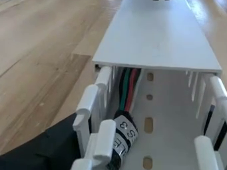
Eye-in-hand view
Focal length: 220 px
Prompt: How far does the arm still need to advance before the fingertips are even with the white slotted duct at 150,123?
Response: Around 1.2 centimeters.

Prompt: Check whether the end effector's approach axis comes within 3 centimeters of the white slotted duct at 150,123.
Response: Yep.

